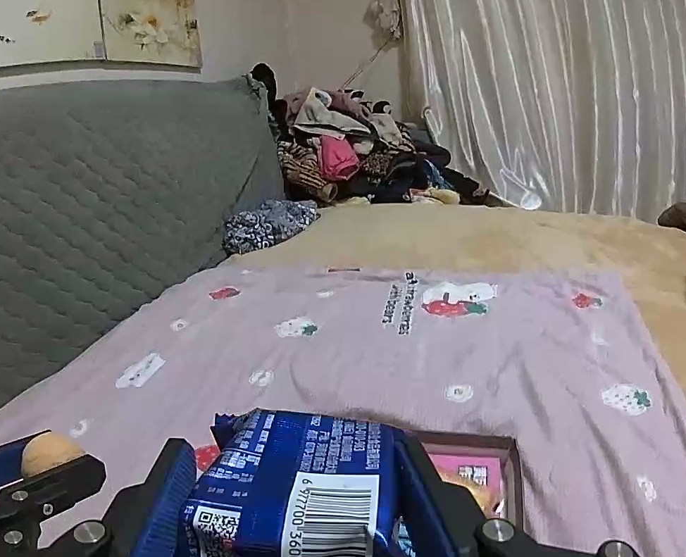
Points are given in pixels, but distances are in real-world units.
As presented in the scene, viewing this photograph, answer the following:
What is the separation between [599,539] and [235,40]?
2.294 metres

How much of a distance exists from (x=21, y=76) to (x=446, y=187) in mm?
1860

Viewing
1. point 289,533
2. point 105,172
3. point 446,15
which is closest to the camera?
point 289,533

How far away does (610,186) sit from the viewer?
7.328 feet

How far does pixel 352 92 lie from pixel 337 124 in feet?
2.323

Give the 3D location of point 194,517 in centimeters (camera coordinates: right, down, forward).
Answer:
(-3.4, 5.5, 8.5)

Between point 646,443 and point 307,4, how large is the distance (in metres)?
2.878

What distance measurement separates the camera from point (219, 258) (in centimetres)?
127.7

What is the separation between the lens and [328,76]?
8.292 feet

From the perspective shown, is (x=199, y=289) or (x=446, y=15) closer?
(x=199, y=289)

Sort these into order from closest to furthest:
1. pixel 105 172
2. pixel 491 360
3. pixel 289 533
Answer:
pixel 289 533 → pixel 491 360 → pixel 105 172

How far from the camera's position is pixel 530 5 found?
77.09 inches

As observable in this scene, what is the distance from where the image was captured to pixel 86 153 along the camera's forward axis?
84.7 centimetres

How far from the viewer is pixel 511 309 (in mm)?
727

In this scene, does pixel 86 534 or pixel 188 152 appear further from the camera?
pixel 188 152

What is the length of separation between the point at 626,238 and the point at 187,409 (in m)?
1.283

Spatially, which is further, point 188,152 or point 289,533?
point 188,152

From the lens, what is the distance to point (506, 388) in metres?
0.515

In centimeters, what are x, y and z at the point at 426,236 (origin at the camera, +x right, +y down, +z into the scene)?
(23.7, -12.0, 121.2)

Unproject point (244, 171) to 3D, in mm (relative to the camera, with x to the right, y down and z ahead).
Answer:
(-342, -386, 1482)

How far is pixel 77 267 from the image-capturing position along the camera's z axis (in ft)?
2.584

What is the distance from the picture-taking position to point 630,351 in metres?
0.559

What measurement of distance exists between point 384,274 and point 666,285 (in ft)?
2.224
